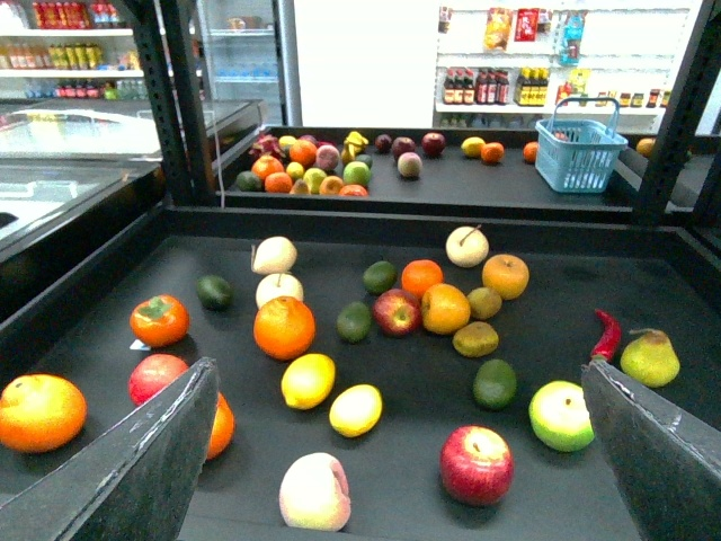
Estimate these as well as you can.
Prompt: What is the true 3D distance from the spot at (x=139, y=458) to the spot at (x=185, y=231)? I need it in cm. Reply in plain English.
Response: The estimated distance from the spot at (x=185, y=231) to the spot at (x=139, y=458) is 109.1 cm.

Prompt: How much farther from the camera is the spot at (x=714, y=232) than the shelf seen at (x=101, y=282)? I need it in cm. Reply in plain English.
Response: The depth of the spot at (x=714, y=232) minus the depth of the shelf seen at (x=101, y=282) comes out to 18.3 cm.

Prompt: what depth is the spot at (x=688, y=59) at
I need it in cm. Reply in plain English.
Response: The spot at (x=688, y=59) has a depth from the camera of 88.9 cm.

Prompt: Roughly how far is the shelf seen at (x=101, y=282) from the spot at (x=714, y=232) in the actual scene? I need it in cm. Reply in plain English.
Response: A string stretched from the shelf seen at (x=101, y=282) to the spot at (x=714, y=232) would measure 135.4 cm.

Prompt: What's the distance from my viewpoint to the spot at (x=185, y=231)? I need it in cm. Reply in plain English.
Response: From where the picture was taken, the spot at (x=185, y=231) is about 108.1 cm away.

